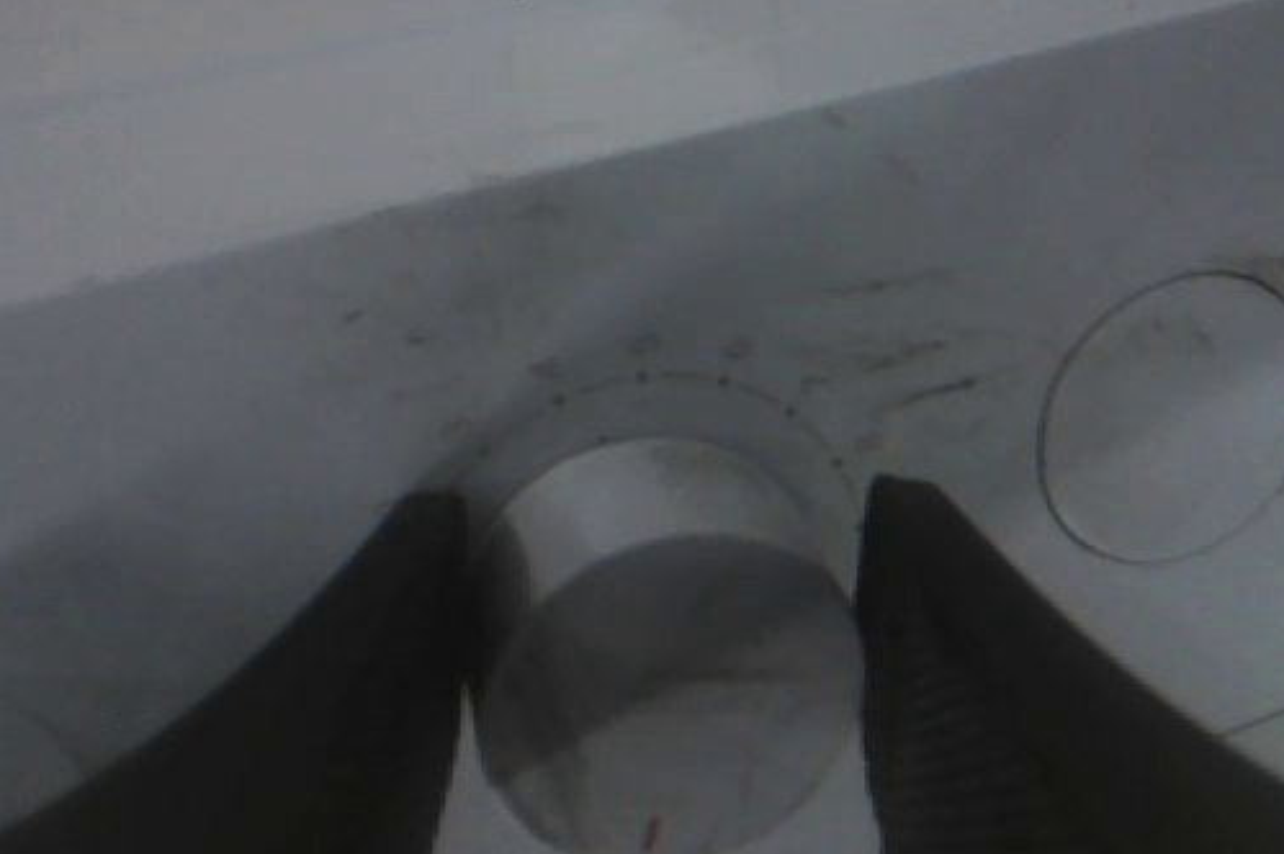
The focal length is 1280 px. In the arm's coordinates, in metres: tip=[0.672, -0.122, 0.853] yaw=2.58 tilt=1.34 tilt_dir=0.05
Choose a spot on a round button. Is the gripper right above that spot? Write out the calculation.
Round button: pixel (1182, 412)
Going straight down, the gripper lands at: (657, 581)
Error right in the picture ≈ -0.007 m (measured parallel to the ground, though from here the point appears right of the landing spot)
Error up in the picture ≈ -0.013 m (measured parallel to the ground, though from here the point appears above the landing spot)
Picture right, in the arm's axes = (cos(yaw), sin(yaw)) = (cos(2.58), sin(2.58)) = (-0.846, 0.533)
Picture up, in the arm's axes = (-sin(yaw), cos(yaw)) = (-0.533, -0.846)
Move = error right × picture right + error up × picture up = -0.007 × (-0.846, 0.533) + (-0.013) × (-0.533, -0.846) = (0.013, 0.007) m
Goal = tip + move = (0.672, -0.122) + (0.013, 0.007) = (0.685, -0.115) m
Distance to move = √(0.013² + 0.007²) = 0.015 m
Lined up (within 0.02 m)? 0.015 < 0.02, so yes
